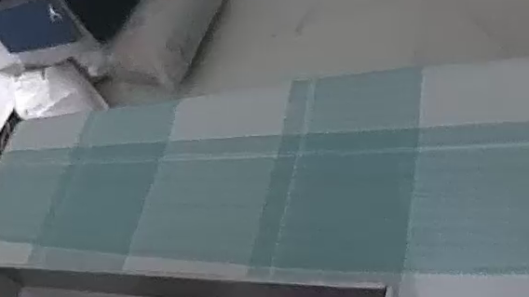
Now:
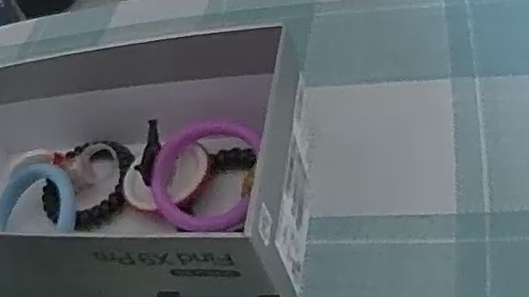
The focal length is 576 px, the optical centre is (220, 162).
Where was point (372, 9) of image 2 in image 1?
[489, 148]
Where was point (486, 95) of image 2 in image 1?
out of view
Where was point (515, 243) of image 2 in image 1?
out of view
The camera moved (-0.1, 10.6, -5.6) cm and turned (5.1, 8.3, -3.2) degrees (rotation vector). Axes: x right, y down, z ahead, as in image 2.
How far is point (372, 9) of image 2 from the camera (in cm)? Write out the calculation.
Match in image 1: (489, 148)
Lens distortion: too large to triangulate
Estimated depth ≈ 30.4 cm
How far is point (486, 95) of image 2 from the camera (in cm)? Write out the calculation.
Match in image 1: out of view, so can't triangulate
Estimated depth ≈ 24.0 cm
